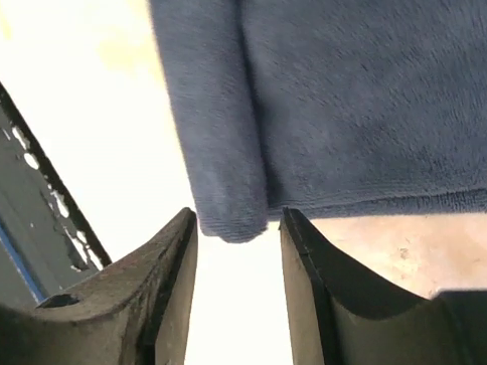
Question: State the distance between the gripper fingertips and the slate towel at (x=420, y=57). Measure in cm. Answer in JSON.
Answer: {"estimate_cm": 8.5}

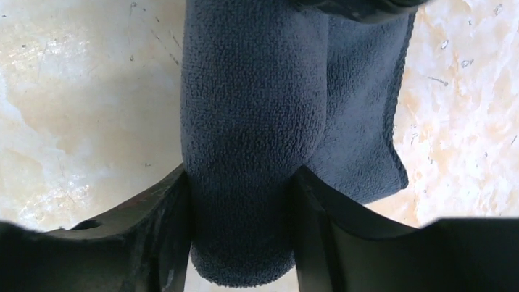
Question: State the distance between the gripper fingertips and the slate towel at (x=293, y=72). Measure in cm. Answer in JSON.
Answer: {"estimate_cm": 5.8}

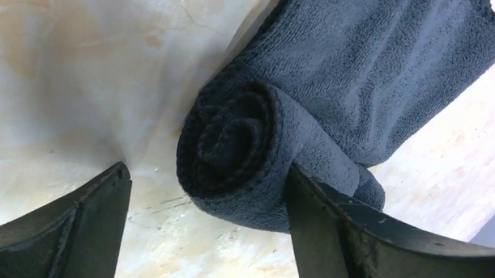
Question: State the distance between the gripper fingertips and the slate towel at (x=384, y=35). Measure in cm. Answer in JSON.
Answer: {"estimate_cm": 10.7}

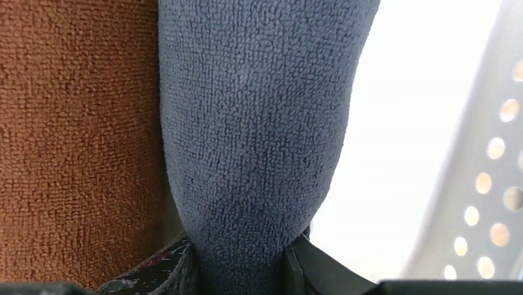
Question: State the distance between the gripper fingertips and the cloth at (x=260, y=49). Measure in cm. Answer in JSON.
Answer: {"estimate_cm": 8.9}

